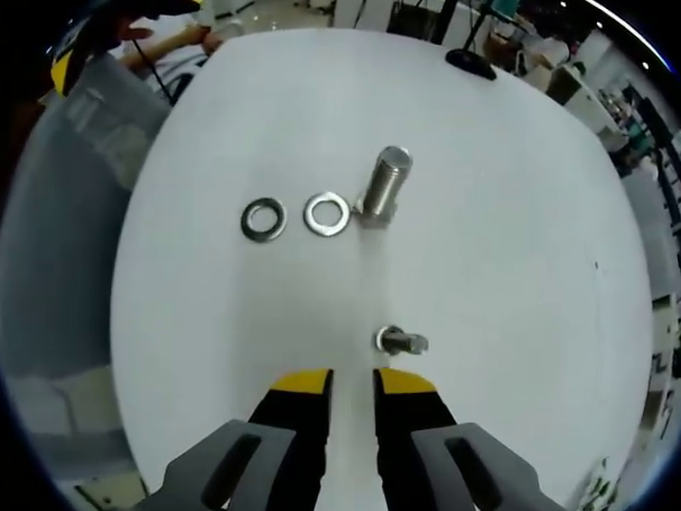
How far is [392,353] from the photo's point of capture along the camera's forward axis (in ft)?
0.462

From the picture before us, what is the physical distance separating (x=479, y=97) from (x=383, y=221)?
0.300m

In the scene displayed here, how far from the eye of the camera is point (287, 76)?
0.233 metres

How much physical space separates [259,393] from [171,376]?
2.90 inches

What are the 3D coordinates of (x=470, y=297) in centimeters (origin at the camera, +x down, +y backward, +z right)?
(3.2, -16.4, 10.1)

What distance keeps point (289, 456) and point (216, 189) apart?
0.194 metres

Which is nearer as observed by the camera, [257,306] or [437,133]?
[257,306]

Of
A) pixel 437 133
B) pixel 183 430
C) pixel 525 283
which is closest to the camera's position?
pixel 183 430

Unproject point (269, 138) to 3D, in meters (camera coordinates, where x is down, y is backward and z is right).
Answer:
(-0.109, -0.196, -0.066)

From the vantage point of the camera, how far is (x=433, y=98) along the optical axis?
239mm

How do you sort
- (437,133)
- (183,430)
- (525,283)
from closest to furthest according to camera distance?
1. (183,430)
2. (525,283)
3. (437,133)

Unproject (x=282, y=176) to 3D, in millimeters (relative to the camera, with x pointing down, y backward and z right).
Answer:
(-64, -183, -47)

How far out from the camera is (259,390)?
0.134 meters

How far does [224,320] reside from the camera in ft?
0.480

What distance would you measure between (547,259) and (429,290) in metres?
0.159

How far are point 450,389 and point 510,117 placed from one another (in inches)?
15.31

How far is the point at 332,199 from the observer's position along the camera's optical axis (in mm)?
178

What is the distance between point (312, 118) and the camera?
207 millimetres

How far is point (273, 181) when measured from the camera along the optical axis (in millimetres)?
181

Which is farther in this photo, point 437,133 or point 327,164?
point 437,133

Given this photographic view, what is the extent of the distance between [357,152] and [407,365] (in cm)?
17.6

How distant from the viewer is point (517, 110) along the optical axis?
27.2cm

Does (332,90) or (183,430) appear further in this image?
(332,90)
